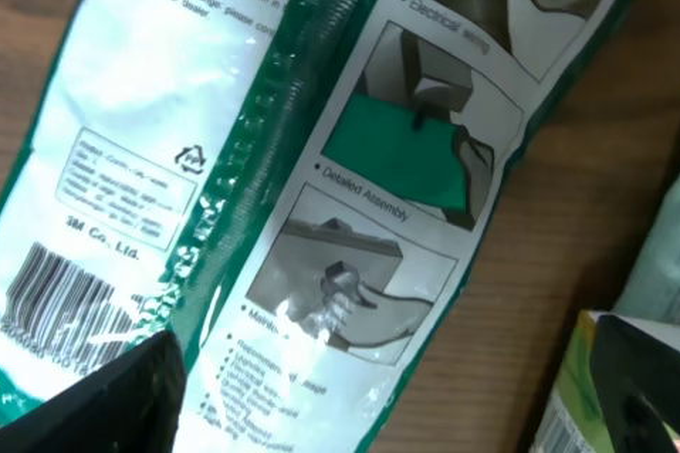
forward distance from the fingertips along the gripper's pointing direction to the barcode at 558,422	2.5 cm
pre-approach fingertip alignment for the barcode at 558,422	5.5 cm to the right, 4.8 cm down
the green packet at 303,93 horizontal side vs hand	left
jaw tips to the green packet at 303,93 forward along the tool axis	4.5 cm
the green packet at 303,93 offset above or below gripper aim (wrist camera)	4.6 cm up
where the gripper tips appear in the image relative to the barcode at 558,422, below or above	above
